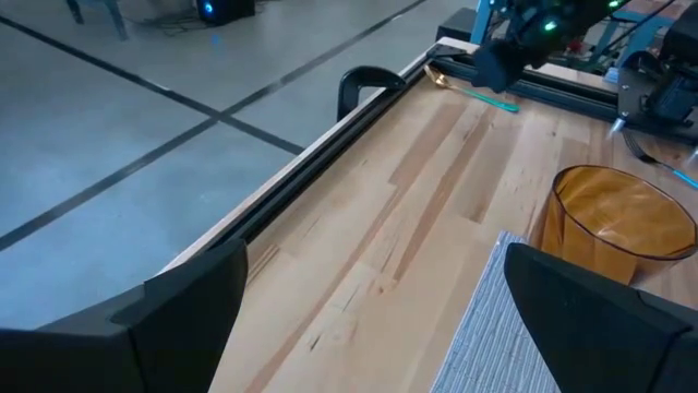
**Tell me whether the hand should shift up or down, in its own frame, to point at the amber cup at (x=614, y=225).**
down

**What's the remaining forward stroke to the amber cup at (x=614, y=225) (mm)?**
165

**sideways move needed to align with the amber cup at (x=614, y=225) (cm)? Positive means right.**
20

